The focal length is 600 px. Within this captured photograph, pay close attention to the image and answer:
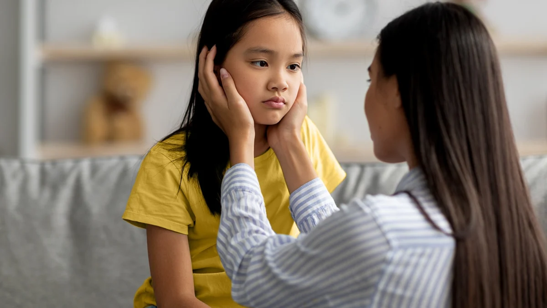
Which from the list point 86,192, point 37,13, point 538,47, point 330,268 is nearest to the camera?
point 330,268

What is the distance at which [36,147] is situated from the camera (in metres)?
3.32

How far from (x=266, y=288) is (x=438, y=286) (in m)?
0.25

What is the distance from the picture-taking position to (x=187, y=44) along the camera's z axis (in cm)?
311

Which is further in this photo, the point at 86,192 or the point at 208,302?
the point at 86,192

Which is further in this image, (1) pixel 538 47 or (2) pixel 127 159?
(1) pixel 538 47

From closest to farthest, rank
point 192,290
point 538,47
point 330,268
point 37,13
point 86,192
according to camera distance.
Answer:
point 330,268 → point 192,290 → point 86,192 → point 538,47 → point 37,13

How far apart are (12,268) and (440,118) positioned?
127cm

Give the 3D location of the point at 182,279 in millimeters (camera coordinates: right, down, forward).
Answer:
(-184, 254, 1208)

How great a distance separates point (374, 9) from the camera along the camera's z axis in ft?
10.6

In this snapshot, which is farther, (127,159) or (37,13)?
(37,13)

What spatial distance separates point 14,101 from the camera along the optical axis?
11.9 feet

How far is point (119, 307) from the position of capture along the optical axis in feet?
5.42

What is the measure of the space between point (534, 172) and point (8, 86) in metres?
3.06

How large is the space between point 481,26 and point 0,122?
3363mm

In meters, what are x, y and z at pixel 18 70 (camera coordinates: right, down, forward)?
(-1.40, -0.46, 3.29)

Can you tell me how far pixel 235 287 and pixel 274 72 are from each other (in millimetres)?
491

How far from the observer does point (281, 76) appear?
1245mm

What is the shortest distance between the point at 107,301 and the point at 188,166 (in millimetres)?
585

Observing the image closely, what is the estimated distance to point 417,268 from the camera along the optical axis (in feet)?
2.73

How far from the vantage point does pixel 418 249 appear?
0.83m

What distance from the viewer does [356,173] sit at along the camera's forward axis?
180cm

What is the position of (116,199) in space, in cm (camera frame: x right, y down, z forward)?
(-45, 13, 172)
